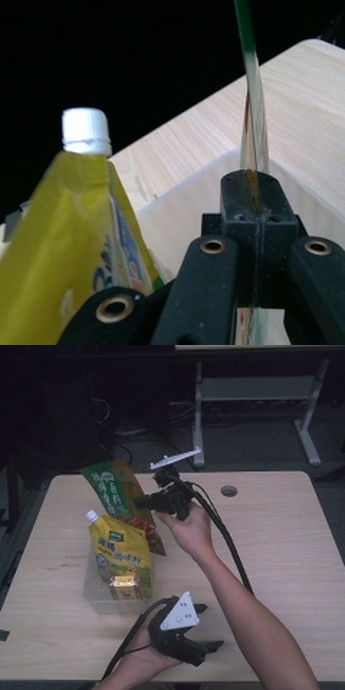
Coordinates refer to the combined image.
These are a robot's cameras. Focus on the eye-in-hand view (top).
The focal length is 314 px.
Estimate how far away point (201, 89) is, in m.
0.927
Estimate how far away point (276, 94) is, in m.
0.431
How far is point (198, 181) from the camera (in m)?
0.250
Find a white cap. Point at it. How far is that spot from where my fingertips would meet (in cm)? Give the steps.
Where the fingertips would meet: at (240, 190), depth ≈ 11.2 cm
White cap: at (85, 129), depth ≈ 14.2 cm
Forward = object depth - fingertip depth = 14.2 - 11.2 = 3.0 cm
Right of the fingertips ≈ -6.8 cm
Down from the fingertips ≈ -2.6 cm
Distance = sqrt(forward^2 + right^2 + down^2) = sqrt(3.0^2 + (-6.8)^2 + (-2.6)^2) = 7.9 cm
